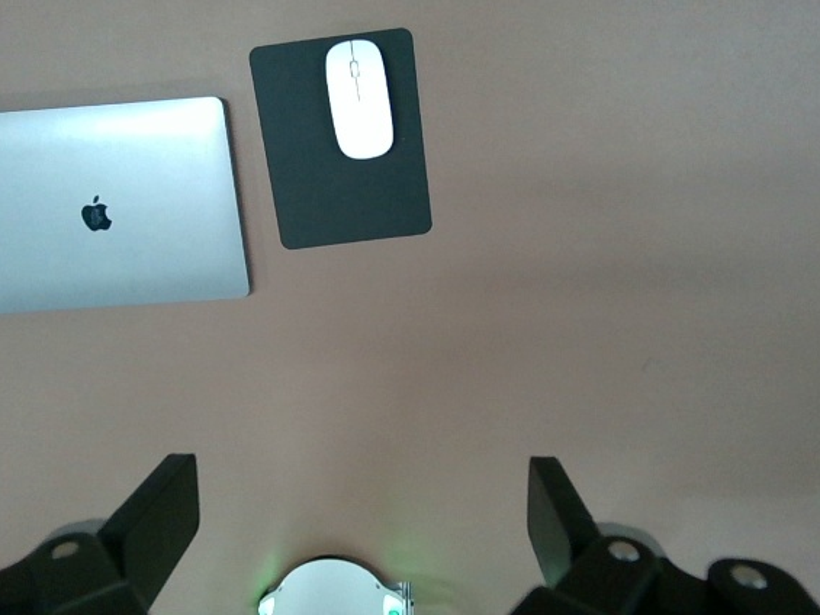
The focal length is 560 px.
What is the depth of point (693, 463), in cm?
69.1
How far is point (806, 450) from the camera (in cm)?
68.9
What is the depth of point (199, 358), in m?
0.65
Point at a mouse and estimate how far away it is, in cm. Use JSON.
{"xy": [356, 74], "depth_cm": 55.0}
